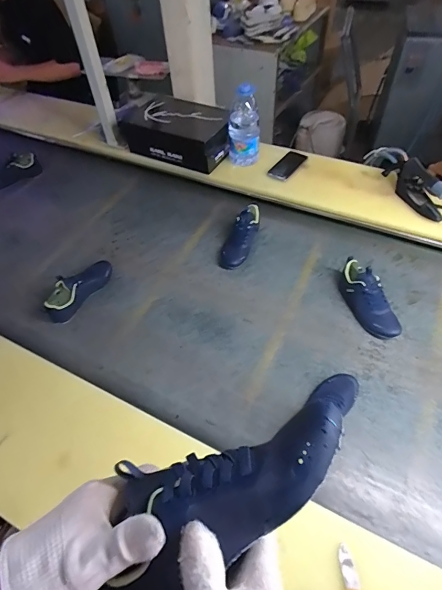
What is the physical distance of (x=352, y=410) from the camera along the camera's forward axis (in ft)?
2.58

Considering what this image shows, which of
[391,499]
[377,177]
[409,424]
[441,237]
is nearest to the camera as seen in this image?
[391,499]

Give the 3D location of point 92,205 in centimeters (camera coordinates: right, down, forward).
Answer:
(-43.3, -30.2, 124.7)

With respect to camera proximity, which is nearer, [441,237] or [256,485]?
[256,485]

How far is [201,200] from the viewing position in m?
1.27

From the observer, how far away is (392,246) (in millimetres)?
1098

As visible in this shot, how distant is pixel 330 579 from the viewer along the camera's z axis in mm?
569

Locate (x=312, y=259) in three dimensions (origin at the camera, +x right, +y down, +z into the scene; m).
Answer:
(0.265, -0.102, 1.074)

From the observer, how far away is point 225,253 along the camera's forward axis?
1.07 metres

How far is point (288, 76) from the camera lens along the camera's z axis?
2.54m

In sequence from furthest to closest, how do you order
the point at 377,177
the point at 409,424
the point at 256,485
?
1. the point at 377,177
2. the point at 409,424
3. the point at 256,485

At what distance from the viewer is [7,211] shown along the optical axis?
1.16 m

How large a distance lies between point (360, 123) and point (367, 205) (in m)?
1.62

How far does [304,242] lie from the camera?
1.12m

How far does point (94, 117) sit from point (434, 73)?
1.68 m

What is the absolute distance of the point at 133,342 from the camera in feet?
2.95

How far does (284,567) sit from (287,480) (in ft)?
1.49

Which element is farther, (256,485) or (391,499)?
(391,499)

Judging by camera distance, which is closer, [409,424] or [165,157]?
[409,424]

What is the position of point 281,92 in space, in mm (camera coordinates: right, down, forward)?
(409, -1376, 2508)

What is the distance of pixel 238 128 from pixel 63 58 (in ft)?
3.38

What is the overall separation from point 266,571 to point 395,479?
563mm

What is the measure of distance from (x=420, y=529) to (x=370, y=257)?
67.6cm
